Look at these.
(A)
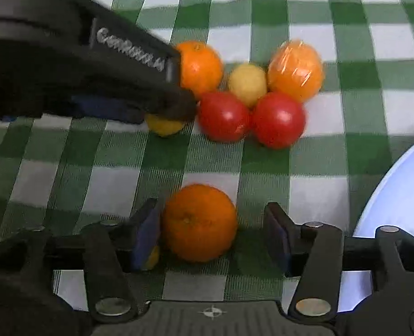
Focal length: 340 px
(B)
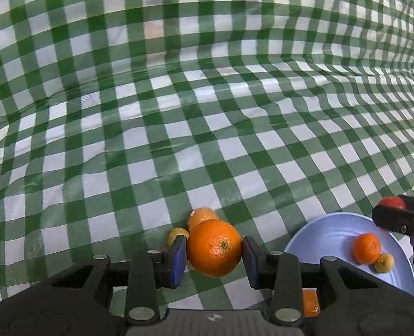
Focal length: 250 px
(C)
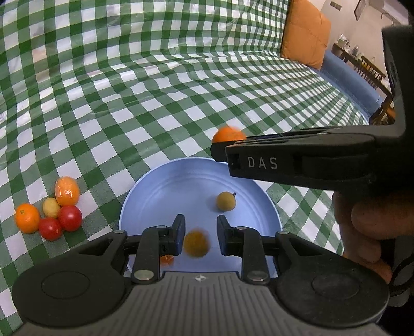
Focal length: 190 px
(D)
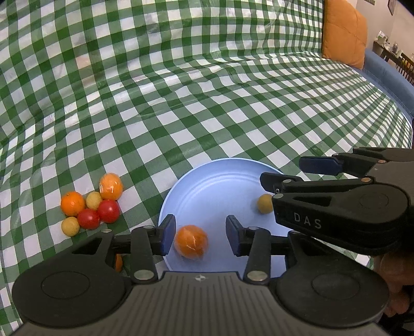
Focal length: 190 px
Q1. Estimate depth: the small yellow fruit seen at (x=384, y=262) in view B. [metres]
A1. 0.224

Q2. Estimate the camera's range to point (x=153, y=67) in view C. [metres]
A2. 0.400

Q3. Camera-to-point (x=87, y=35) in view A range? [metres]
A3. 0.082

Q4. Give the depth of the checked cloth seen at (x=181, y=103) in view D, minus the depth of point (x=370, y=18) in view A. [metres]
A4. 0.159

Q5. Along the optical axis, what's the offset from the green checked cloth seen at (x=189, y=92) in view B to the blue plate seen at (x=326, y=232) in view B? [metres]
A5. -0.130

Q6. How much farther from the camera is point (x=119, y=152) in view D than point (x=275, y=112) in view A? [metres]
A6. 0.117

